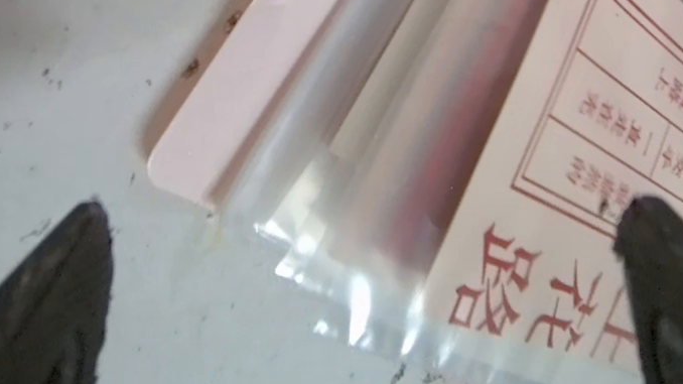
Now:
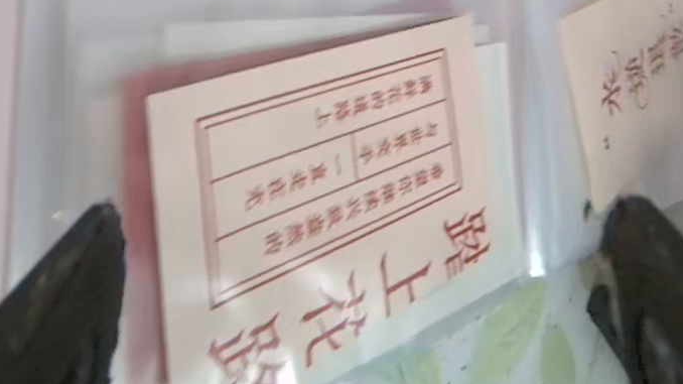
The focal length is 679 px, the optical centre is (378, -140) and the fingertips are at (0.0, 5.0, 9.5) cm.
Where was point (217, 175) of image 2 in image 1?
[582, 48]
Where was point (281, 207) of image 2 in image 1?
[597, 138]
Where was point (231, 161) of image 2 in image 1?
[596, 46]
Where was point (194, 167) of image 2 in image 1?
[576, 20]
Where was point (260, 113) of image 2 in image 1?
[635, 23]
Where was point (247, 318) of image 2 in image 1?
[523, 231]
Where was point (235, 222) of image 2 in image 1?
[567, 113]
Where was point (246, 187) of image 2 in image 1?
[590, 87]
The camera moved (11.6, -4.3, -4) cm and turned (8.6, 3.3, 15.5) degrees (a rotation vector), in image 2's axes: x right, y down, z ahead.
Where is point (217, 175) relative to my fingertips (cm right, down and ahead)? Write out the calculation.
Match in image 1: (582, 48)
Lens distortion: small
Without the rotation = (582, 48) rotated by (-8.6, -3.3, -15.5) degrees = (607, 98)
Parallax in x = 607 - 217 = 390 px
Pixels from centre = 607 - 378 = 229 px
Depth = (focal length * move right - pixels from centre * move ahead) / parallax = (679 * 11.6 - 229 * (-4)) / 390 = (7876.4 - (-916)) / 390 = 8792.4 / 390 = 22.5 cm
Right of the camera ≈ -5.4 cm
Down from the camera ≈ 9.9 cm
Offset = (right, down, depth) - fingertips = (-5.4, 9.9, 22.5) - (0.0, 5.0, 9.5) = (-5.4, 4.9, 13.0) cm
Is that point where the fingertips would close? no
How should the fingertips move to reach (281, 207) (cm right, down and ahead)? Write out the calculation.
Match in image 1: (597, 138)
Lens distortion: small
Without the rotation = (597, 138) rotated by (-8.6, -3.3, -15.5) degrees = (651, 188)
Parallax in x = 651 - 281 = 370 px
Pixels from centre = 651 - 378 = 273 px
Depth = (focal length * move right - pixels from centre * move ahead) / parallax = (679 * 11.6 - 273 * (-4)) / 370 = (7876.4 - (-1092)) / 370 = 8968.4 / 370 = 24.2 cm
Right of the camera ≈ -3.4 cm
Down from the camera ≈ 11.6 cm
Offset = (right, down, depth) - fingertips = (-3.4, 11.6, 24.2) - (0.0, 5.0, 9.5) = (-3.4, 6.6, 14.7) cm
Is that point where the fingertips would close? no
